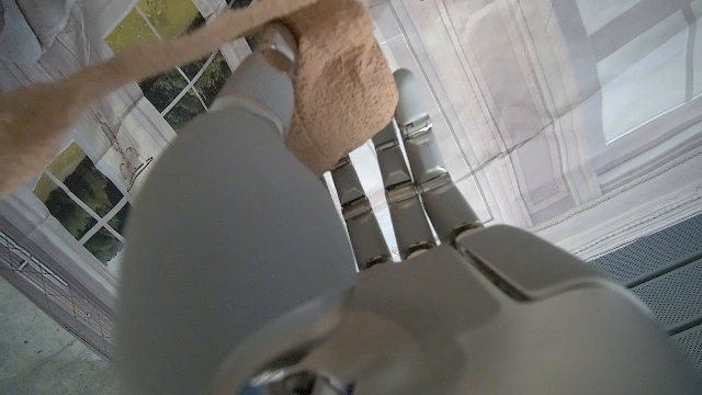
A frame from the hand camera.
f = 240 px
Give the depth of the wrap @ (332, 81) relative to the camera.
about 4.1 inches
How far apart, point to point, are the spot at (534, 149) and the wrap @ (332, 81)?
about 13.5 inches
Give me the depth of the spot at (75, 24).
about 15.3 inches
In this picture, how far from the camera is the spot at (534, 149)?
about 12.9 inches
